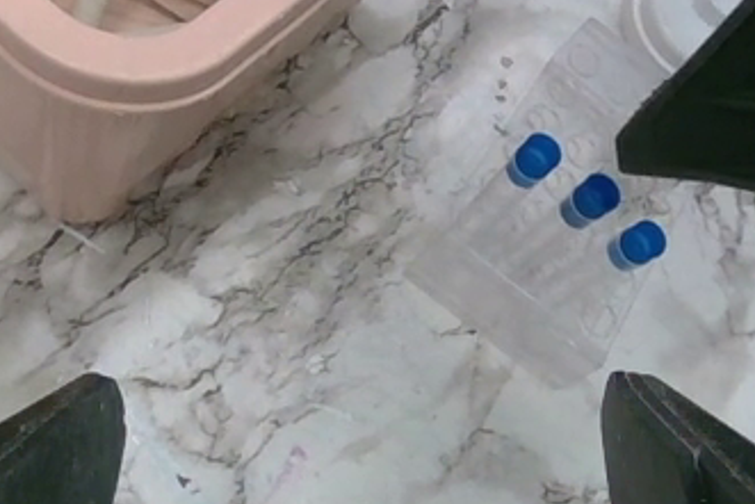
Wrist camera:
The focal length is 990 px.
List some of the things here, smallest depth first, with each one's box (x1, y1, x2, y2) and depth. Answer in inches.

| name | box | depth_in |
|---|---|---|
| blue cap | [509, 132, 563, 187] | 12.1 |
| blue cap | [609, 221, 668, 269] | 12.3 |

